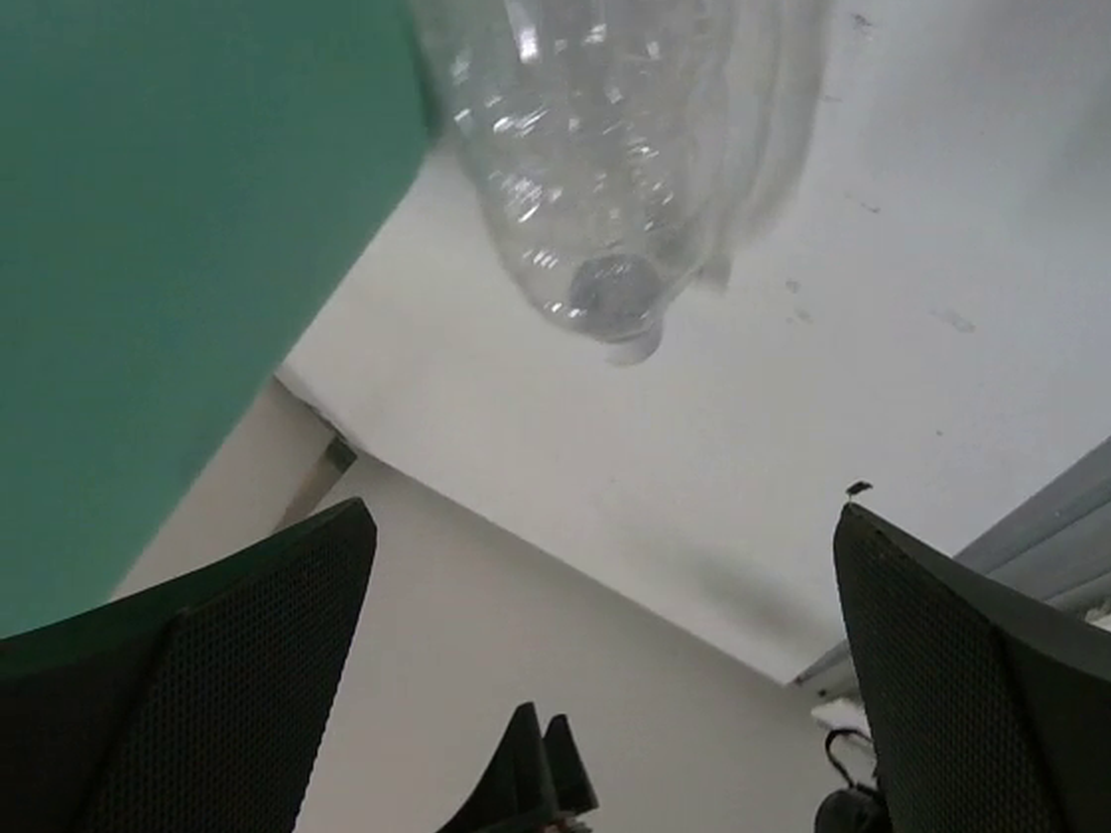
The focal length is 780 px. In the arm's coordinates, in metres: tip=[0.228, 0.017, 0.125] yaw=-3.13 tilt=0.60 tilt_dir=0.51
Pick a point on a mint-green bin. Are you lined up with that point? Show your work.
Mint-green bin: pixel (213, 135)
Where the gripper would land if lowered vertically: (852, 129)
Error right in the picture ~ -0.121 m
Error up in the picture ~ 0.008 m
Picture right, in the arm's axes = (cos(yaw), sin(yaw)) = (cos(-3.13), sin(-3.13)) = (-1.000, -0.012)
Picture up, in the arm's axes = (-sin(yaw), cos(yaw)) = (0.012, -1.000)
Move = error right * picture right + error up * picture up = -0.121 * (-1.000, -0.012) + 0.008 * (0.012, -1.000) = (0.121, -0.007) m
New position = tip + move = (0.228, 0.017) + (0.121, -0.007) = (0.349, 0.010) m
Length of the move = sqrt(0.121**2 + (-0.007)**2) = 0.121 m
Lined up (within 0.02 m)? 0.121 >= 0.02, so no
